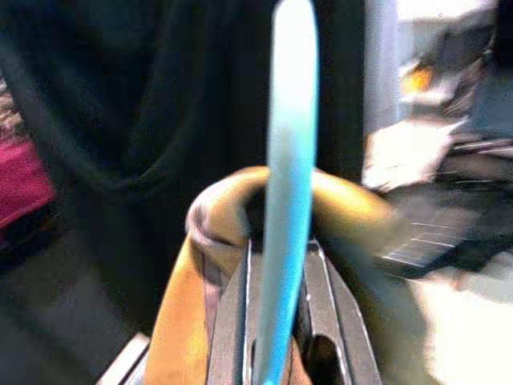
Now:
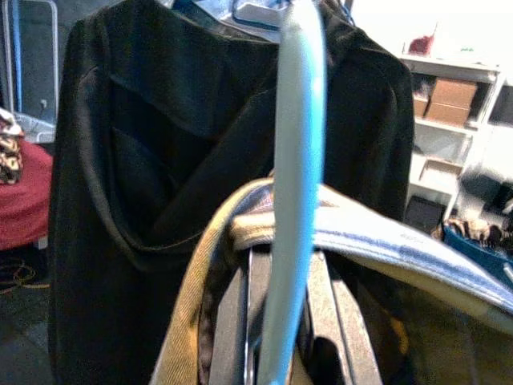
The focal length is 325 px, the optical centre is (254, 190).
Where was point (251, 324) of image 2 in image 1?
on the gripper
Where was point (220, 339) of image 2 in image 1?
on the gripper
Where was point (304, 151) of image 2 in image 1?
moved
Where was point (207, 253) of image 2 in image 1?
moved
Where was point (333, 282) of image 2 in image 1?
on the gripper
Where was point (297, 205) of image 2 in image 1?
moved
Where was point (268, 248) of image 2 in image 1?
on the gripper
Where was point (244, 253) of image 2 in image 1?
on the gripper
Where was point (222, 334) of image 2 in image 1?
on the gripper
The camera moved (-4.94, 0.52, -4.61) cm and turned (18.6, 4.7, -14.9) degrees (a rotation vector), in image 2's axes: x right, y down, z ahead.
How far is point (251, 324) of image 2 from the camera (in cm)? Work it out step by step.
In image 1: it moves with the camera, so can't triangulate
Depth by eye ≈ 6.6 cm
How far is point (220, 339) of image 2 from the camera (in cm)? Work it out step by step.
In image 1: it moves with the camera, so can't triangulate
Depth by eye ≈ 6.6 cm
